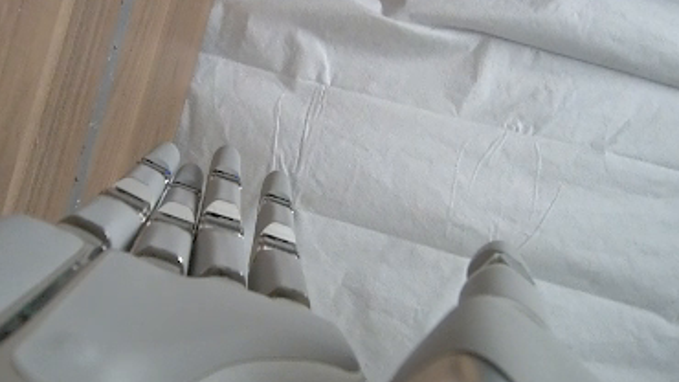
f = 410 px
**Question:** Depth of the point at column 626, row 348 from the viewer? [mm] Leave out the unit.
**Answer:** 661

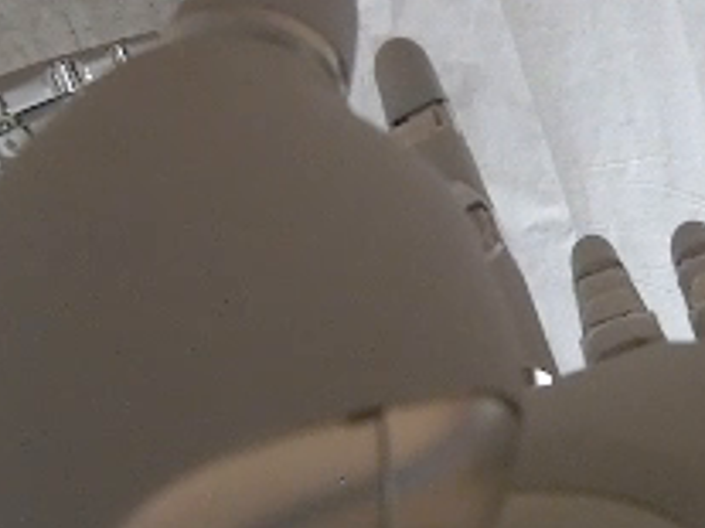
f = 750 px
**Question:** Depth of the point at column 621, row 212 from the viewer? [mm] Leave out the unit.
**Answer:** 789

